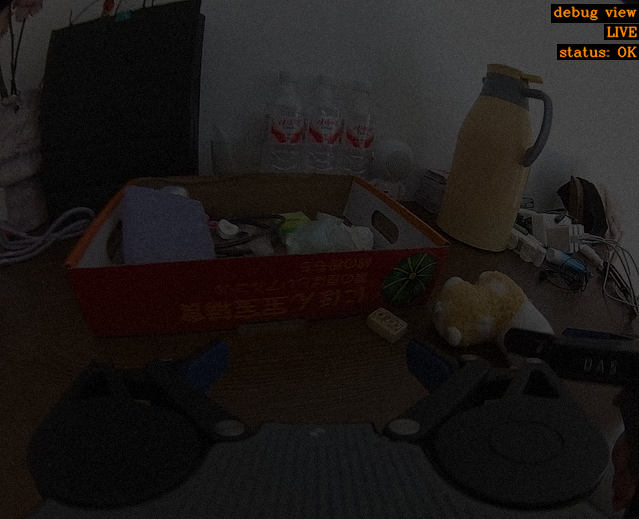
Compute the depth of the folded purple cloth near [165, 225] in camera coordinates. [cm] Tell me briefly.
That's 27.1 cm.
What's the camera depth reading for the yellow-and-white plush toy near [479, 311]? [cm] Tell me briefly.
It's about 22.2 cm away.
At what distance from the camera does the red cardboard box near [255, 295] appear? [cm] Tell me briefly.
22.3 cm.
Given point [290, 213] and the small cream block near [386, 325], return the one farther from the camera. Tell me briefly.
Point [290, 213] is deeper.
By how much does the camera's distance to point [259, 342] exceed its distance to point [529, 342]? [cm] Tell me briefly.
Close to 7.1 cm.
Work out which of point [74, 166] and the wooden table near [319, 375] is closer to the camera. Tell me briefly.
The wooden table near [319, 375] sits closer.
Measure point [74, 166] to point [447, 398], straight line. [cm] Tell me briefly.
Around 49.1 cm.
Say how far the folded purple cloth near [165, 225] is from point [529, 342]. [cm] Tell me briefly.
32.9 cm or so.
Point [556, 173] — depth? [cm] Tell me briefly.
Close to 70.2 cm.
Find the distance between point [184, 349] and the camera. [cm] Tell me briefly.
I'd estimate 21.1 cm.
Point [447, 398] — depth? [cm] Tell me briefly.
Depth: 7.0 cm.
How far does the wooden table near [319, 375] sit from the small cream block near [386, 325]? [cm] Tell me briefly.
Roughly 7.6 cm.
